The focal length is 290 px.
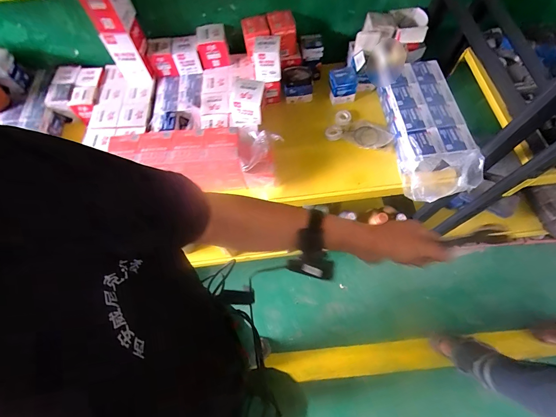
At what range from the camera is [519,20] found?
84.6 cm

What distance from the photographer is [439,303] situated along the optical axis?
55.17 inches

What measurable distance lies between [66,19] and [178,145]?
0.499 m

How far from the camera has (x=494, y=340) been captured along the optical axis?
1265mm

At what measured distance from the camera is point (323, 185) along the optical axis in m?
0.819

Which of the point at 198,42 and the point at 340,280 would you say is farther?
the point at 340,280

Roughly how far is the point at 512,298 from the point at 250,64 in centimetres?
147.9

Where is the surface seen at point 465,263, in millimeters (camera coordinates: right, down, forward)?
(911, 269, 1410)

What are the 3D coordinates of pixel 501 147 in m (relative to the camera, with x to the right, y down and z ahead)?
(0.507, -0.138, 0.660)

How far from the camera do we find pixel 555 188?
1.197 metres

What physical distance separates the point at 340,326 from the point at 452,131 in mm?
938

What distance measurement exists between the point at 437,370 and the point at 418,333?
0.178 m

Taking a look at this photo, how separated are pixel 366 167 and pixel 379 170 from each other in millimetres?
35

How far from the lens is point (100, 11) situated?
77.1cm

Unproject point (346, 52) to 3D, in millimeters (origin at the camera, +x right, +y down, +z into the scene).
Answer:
(211, -479, 894)

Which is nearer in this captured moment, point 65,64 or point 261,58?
point 261,58

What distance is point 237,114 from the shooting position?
78.0 centimetres

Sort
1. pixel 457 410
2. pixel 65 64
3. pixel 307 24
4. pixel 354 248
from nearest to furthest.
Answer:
1. pixel 354 248
2. pixel 307 24
3. pixel 65 64
4. pixel 457 410

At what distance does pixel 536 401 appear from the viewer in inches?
33.08

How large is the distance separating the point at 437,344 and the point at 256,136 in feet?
3.923

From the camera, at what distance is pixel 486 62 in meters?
0.816

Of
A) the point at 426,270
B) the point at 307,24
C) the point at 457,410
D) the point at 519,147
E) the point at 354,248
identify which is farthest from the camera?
the point at 426,270

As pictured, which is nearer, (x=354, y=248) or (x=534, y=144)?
(x=354, y=248)
